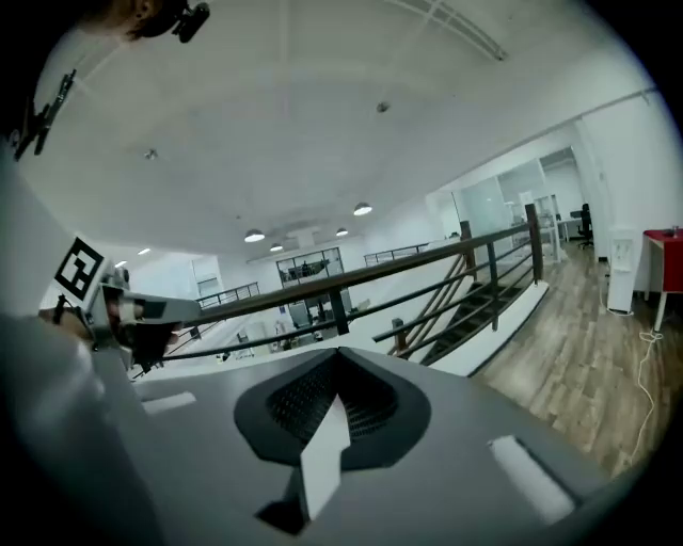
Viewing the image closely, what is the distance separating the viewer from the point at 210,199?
10.045 feet

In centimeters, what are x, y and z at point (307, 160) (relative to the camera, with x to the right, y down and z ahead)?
(-78.1, -250.3, 319.7)

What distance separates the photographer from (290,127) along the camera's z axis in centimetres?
220.4

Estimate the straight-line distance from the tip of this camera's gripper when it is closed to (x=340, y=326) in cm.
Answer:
76.5

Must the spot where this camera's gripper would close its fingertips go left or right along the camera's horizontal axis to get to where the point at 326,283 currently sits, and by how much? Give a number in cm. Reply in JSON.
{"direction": "left", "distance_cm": 7.4}

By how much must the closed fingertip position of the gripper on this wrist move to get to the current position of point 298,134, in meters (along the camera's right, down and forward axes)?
(-0.816, -2.593, 2.320)

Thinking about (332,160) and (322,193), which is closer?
(332,160)

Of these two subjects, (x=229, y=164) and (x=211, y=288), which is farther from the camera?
(x=211, y=288)

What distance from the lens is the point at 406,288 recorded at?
8.701 ft

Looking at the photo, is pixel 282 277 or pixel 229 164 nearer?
pixel 229 164

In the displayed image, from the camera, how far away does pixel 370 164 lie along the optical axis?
3.890 metres

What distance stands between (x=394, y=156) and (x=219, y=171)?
4.199 meters

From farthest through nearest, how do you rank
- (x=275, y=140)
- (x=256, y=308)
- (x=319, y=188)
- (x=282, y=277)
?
(x=282, y=277), (x=319, y=188), (x=275, y=140), (x=256, y=308)

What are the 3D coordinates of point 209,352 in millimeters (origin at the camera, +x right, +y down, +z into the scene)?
(-765, 473, 714)

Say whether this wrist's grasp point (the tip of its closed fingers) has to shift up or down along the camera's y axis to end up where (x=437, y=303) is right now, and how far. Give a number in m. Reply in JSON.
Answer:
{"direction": "down", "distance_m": 0.578}

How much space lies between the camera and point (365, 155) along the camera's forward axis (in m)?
3.462

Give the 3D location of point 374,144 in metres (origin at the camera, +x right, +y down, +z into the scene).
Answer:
(0.735, -2.932, 3.141)

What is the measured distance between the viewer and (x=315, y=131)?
96.89 inches

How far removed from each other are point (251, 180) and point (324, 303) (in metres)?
6.563

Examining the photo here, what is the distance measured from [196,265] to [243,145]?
4.650 metres

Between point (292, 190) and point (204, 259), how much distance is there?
400.6 cm

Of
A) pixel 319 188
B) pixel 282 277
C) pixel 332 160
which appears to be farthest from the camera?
pixel 282 277

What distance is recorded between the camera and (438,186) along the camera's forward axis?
3.058 meters

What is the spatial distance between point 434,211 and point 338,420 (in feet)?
16.297

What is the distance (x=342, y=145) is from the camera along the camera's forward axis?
2996mm

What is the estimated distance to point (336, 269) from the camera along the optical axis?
27.355ft

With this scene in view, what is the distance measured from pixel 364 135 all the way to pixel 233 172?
287.3cm
